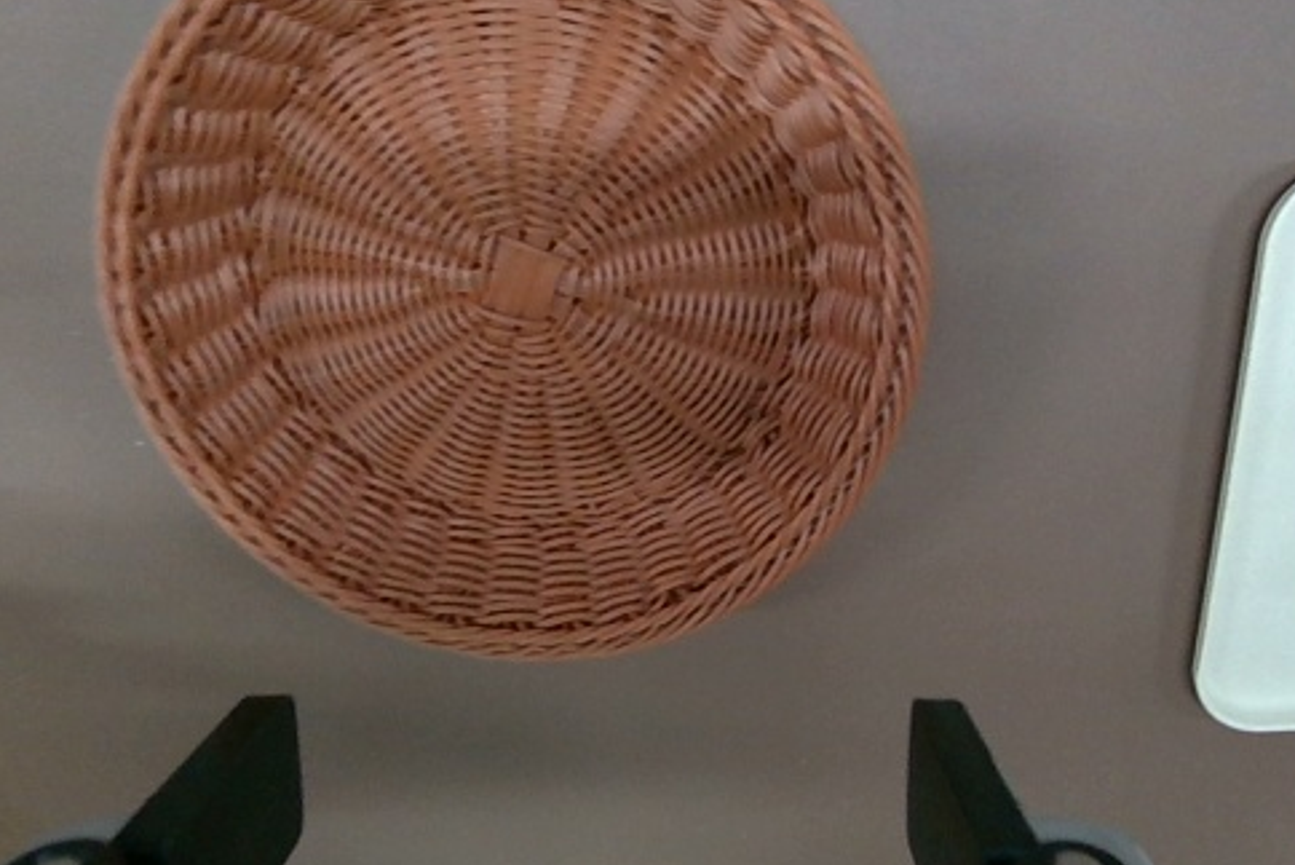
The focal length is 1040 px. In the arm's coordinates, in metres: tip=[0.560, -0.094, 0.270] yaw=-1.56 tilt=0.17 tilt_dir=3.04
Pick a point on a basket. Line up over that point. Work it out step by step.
Basket: pixel (512, 234)
Where the gripper would land: (666, 300)
Error right in the image: about -0.059 m
Error up in the image: about 0.027 m
Image right, in the arm's axes = (cos(yaw), sin(yaw)) = (cos(-1.56), sin(-1.56)) = (0.011, -1.000)
Image up, in the arm's axes = (-sin(yaw), cos(yaw)) = (1.000, 0.011)
Move = error right * image right + error up * image up = -0.059 * (0.011, -1.000) + 0.027 * (1.000, 0.011) = (0.026, 0.059) m
Goal = tip + move = (0.560, -0.094) + (0.026, 0.059) = (0.586, -0.035) m
Length of the move = sqrt(0.026^2 + 0.059^2) = 0.064 m
Already lined up (within 0.02 m)? 0.064 >= 0.02, so no
